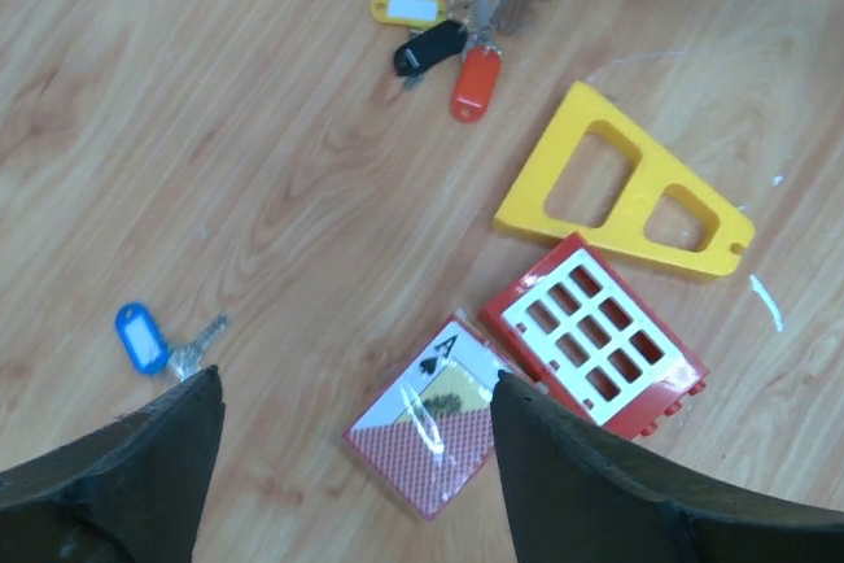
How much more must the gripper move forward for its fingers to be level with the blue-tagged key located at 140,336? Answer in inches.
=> 4.7 in
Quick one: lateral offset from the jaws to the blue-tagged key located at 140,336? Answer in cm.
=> 13.1 cm left
